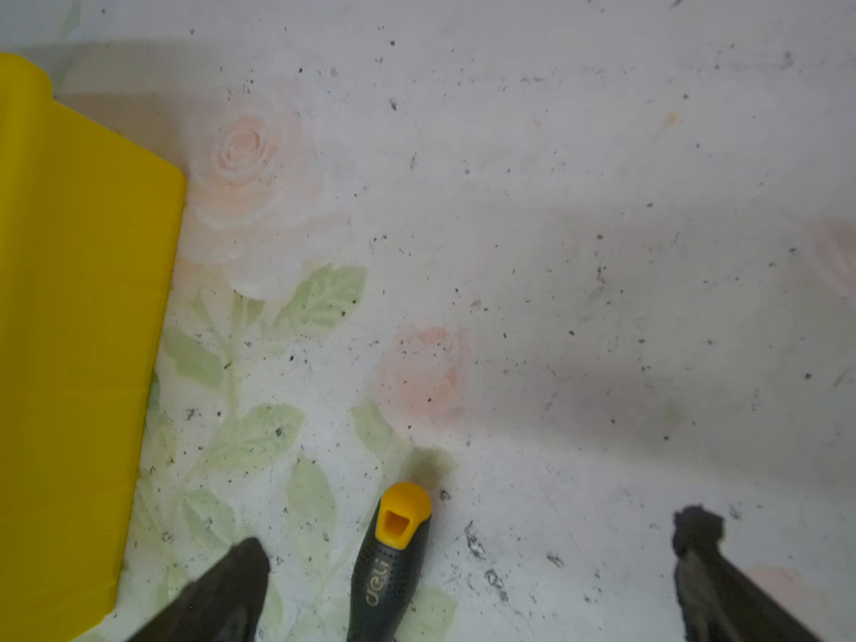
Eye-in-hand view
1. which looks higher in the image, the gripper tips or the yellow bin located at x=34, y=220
the yellow bin located at x=34, y=220
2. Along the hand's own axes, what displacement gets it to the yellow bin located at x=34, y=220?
left by 15.6 centimeters, up by 5.0 centimeters and forward by 8.9 centimeters
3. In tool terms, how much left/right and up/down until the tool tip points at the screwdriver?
left by 2.9 centimeters and down by 5.7 centimeters
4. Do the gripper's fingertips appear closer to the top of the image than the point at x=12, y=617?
yes
